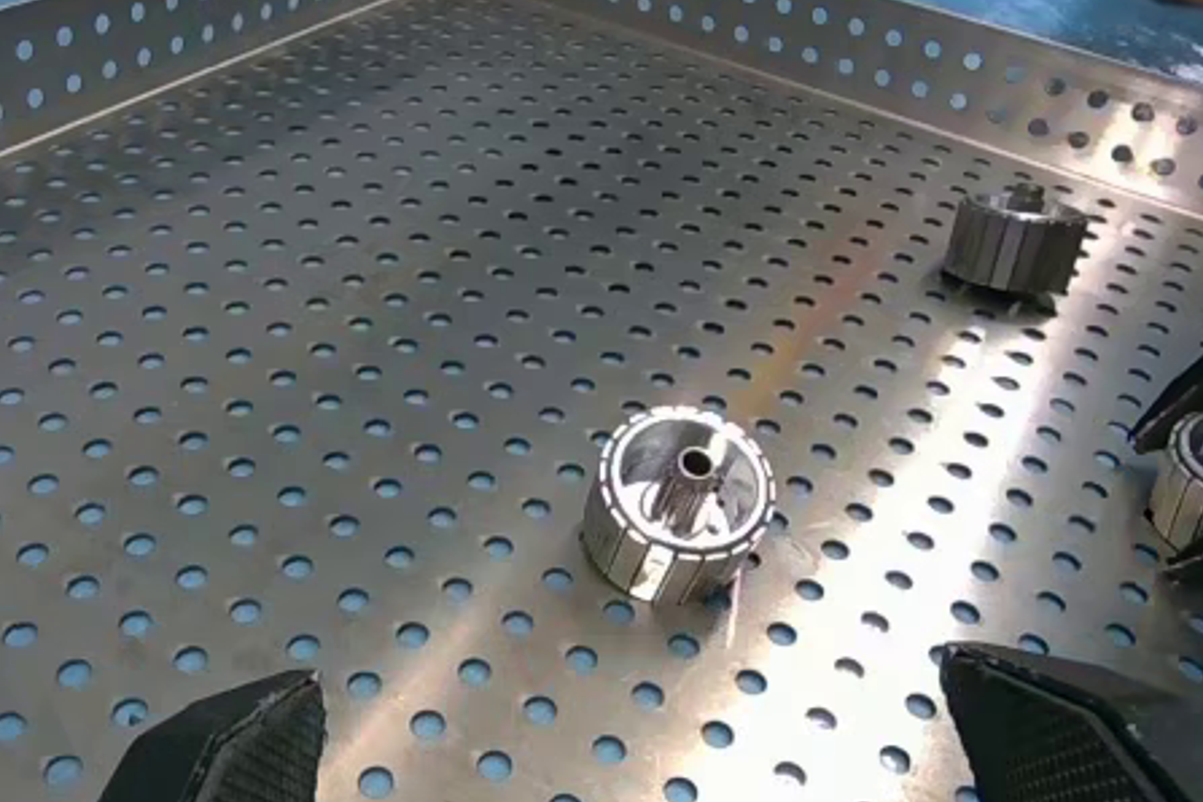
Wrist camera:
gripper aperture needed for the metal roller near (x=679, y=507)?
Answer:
Around 3.9 centimeters
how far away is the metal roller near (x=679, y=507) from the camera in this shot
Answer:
Around 23.8 centimeters
